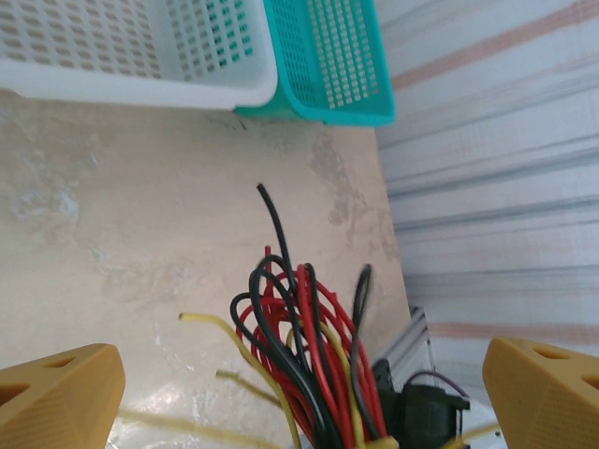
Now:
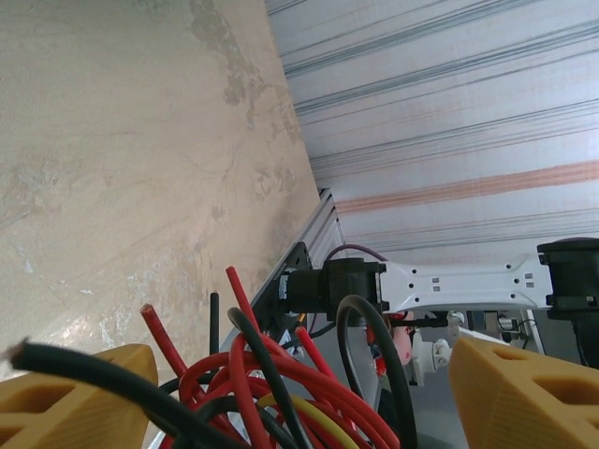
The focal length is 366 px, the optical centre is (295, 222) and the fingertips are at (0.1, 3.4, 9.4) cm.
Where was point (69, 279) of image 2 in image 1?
[181, 355]
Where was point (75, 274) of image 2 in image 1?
[186, 352]
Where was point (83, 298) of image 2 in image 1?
[187, 373]
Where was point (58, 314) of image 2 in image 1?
[167, 382]
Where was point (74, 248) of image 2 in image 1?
[190, 330]
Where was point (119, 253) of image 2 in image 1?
[220, 341]
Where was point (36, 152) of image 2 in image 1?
[182, 255]
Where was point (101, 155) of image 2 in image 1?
[224, 260]
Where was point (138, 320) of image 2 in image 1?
[222, 403]
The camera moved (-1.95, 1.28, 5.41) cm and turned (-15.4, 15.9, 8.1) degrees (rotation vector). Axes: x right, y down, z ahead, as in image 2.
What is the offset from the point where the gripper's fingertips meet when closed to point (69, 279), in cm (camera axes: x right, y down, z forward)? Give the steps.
Match in image 1: (181, 355)
Lens distortion: small, but the parallax is too slight for a reliable depth
Depth by eye ≈ 25.8 cm
Right of the camera ≈ -16.1 cm
Down from the camera ≈ 4.1 cm
From the fingertips = (right, down, depth) - fingertips = (-16.1, 4.1, 25.8) - (0.1, 3.4, 9.4) = (-16.2, 0.7, 16.4) cm
Would closing now pinch that exact spot? no
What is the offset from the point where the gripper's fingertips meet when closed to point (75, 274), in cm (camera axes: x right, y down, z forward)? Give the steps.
Match in image 1: (186, 352)
Lens distortion: small, but the parallax is too slight for a reliable depth
Depth by eye ≈ 26.2 cm
Right of the camera ≈ -16.0 cm
Down from the camera ≈ 3.8 cm
From the fingertips = (right, down, depth) - fingertips = (-16.0, 3.8, 26.2) - (0.1, 3.4, 9.4) = (-16.1, 0.4, 16.8) cm
Would closing now pinch that exact spot? no
